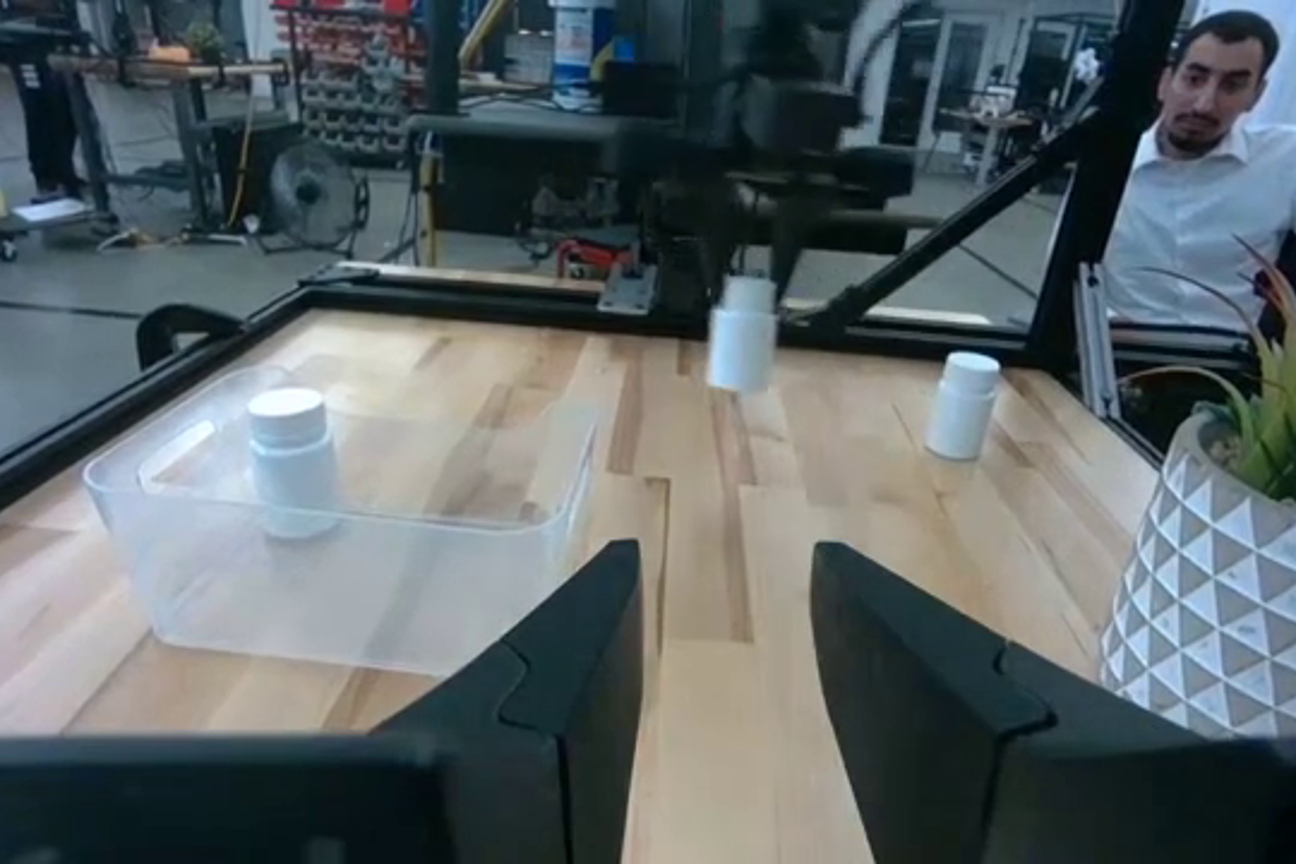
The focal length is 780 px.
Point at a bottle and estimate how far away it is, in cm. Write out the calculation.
Position in the image: (970, 380)
Opposite edges: (950, 459), (976, 354)
Apparent size = sqrt((976 - 950)^2 + (459 - 354)^2) = 108 px
Physical size: about 7.6 cm
Depth = focal length * physical size / apparent size = 780 * 7.6 / 108 = 54.9 cm
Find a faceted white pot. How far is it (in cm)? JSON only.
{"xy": [1263, 632], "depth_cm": 27.8}
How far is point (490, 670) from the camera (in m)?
0.069
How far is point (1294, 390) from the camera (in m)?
0.294
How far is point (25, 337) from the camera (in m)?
2.285
